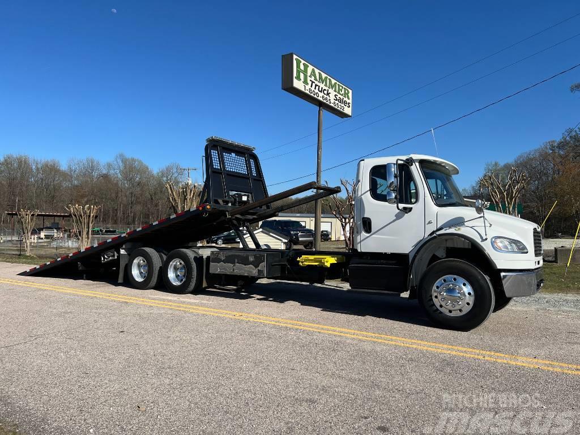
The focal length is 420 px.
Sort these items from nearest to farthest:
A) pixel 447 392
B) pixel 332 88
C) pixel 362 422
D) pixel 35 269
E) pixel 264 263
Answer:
pixel 362 422 < pixel 447 392 < pixel 264 263 < pixel 35 269 < pixel 332 88

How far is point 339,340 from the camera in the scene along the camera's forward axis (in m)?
5.32

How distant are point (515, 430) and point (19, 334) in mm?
5915

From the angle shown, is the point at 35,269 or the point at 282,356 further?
the point at 35,269

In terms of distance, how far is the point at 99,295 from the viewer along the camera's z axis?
8.79 m

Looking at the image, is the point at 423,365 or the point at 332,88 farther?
the point at 332,88

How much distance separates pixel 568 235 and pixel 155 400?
205 feet

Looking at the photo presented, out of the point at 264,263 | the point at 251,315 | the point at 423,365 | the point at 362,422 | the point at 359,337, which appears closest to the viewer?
the point at 362,422

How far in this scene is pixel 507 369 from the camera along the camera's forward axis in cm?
428

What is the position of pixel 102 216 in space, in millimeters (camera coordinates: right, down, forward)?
(-34073, -258, 76062)

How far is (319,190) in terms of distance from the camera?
8984 millimetres

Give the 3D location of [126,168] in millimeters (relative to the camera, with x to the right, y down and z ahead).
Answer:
(-30312, -9057, 77250)

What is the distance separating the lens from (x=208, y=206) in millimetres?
8531

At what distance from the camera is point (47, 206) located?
6869 centimetres

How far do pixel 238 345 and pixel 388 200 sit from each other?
3.32m

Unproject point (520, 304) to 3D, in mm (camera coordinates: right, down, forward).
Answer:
(4434, 1674, 8047)

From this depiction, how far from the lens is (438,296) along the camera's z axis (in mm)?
5941

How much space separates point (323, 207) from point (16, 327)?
56.6m

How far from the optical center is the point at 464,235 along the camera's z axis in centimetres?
595

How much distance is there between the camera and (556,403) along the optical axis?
344 cm

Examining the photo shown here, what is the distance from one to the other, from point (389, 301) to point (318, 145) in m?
6.79

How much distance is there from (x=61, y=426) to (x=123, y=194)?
258 feet

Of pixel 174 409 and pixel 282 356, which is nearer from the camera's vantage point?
pixel 174 409
